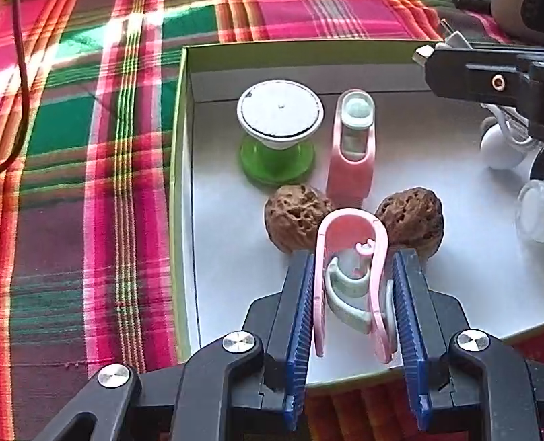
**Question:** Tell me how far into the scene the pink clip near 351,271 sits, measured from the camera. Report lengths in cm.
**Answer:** about 12 cm

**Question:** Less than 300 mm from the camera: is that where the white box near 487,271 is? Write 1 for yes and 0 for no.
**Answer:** 1

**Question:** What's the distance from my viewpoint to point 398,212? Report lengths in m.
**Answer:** about 0.14 m

